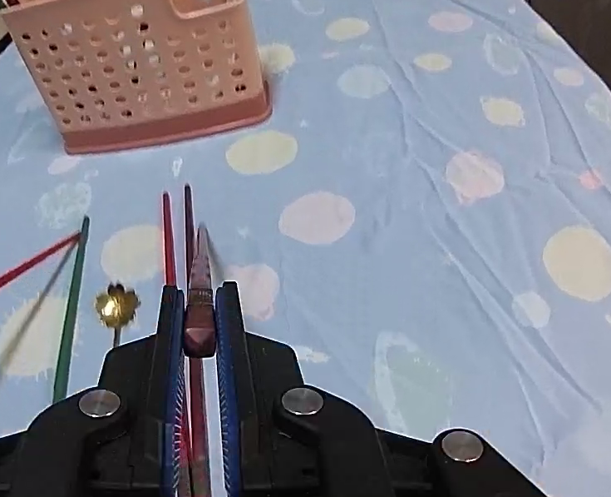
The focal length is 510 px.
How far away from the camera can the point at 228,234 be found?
33.0 cm

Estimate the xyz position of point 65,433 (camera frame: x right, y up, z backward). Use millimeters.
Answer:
(-33, -28, -66)

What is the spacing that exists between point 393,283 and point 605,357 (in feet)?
0.431

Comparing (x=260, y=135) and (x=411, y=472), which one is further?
(x=260, y=135)

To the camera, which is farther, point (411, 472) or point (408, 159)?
point (408, 159)

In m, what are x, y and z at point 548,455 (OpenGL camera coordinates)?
(0.120, -0.101, -0.214)

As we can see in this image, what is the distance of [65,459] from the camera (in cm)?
6.1

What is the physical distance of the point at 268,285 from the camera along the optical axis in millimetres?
302

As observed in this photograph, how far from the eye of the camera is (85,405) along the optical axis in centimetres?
7.2

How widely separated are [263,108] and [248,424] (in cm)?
35.8

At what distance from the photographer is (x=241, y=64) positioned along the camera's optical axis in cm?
36.8

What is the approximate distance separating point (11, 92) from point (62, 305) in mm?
348

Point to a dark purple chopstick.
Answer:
(201, 280)

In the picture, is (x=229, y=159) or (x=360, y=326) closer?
(x=360, y=326)

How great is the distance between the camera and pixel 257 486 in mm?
67

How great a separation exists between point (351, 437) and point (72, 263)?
306 mm

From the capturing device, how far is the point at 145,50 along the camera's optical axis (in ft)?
1.120

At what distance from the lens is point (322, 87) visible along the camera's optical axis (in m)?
0.422
